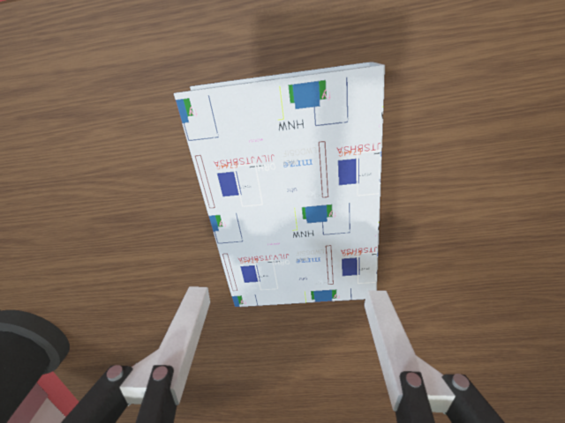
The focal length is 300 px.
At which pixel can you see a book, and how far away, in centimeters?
(291,181), 19.9 centimeters

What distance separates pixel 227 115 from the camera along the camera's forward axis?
0.590 ft

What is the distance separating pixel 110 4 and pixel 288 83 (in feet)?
0.40

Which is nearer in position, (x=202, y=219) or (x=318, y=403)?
(x=202, y=219)

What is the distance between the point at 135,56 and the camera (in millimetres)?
195

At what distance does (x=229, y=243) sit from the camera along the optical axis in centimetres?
22.7

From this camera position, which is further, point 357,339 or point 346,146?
point 357,339

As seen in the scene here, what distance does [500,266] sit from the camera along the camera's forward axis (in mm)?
267

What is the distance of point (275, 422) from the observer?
414 millimetres

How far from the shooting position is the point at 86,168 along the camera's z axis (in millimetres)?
235

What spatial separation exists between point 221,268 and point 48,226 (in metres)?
0.16

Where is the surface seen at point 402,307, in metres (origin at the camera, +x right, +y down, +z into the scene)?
(0.119, 0.096, 0.297)

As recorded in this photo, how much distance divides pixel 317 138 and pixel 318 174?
0.077 ft

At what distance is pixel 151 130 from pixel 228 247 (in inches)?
4.05

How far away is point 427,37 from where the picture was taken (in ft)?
0.60

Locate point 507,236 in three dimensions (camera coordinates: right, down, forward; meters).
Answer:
(0.189, 0.021, 0.251)

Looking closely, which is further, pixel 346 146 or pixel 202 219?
pixel 202 219

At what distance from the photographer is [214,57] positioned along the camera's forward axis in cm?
19.3
